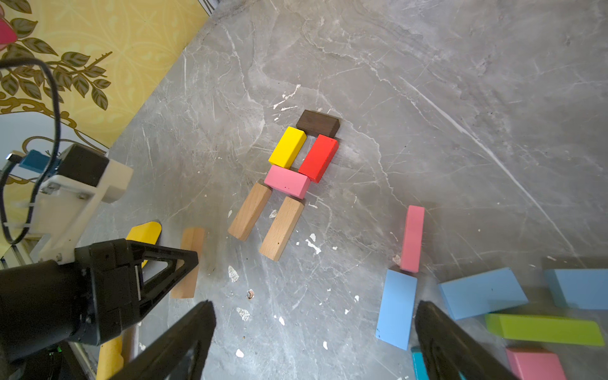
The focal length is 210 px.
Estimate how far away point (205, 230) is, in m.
0.317
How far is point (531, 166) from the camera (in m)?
0.229
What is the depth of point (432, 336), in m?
0.081
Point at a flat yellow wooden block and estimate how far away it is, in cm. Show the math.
Position in the image: (287, 147)
Endpoints: (278, 166), (299, 129)
Size in pixels = √((299 − 278)² + (166 − 129)²) = 43 px
Real size ≈ 6.0 cm
Depth = focal length × real size ÷ size in pixels = 210 × 6.0 ÷ 43 = 29.3 cm
